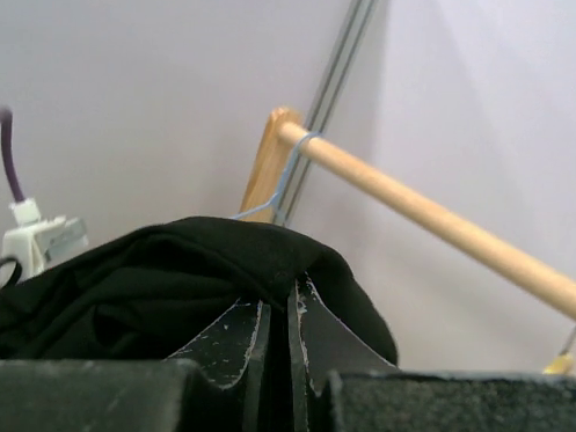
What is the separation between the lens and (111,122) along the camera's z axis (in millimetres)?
630

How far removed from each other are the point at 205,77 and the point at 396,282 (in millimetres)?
444

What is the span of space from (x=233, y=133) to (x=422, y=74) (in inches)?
12.78

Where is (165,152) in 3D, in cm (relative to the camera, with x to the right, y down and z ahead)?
(-19.1, -9.9, 70.8)

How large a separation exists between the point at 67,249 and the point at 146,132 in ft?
1.111

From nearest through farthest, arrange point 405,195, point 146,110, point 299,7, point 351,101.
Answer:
point 405,195 → point 146,110 → point 299,7 → point 351,101

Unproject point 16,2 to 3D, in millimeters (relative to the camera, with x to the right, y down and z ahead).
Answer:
(-298, -235, 497)

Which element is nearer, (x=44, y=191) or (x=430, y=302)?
(x=44, y=191)

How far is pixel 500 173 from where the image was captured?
0.629 m

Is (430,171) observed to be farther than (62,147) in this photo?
Yes

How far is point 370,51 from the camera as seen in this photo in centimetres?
79.4

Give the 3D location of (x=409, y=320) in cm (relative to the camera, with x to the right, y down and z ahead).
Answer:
(19.4, 16.6, 72.2)

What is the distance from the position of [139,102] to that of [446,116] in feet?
1.491

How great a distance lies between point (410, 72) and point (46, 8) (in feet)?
1.717

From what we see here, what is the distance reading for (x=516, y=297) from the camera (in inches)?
23.98

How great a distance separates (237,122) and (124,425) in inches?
30.13

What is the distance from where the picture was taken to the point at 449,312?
0.677 m

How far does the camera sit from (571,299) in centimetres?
36.8

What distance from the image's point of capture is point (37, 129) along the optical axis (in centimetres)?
57.1

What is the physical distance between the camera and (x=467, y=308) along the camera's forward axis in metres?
0.657

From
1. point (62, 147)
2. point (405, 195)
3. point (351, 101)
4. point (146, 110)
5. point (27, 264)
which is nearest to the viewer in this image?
point (27, 264)

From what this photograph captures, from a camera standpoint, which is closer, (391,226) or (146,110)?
(146,110)

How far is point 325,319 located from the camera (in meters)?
0.098
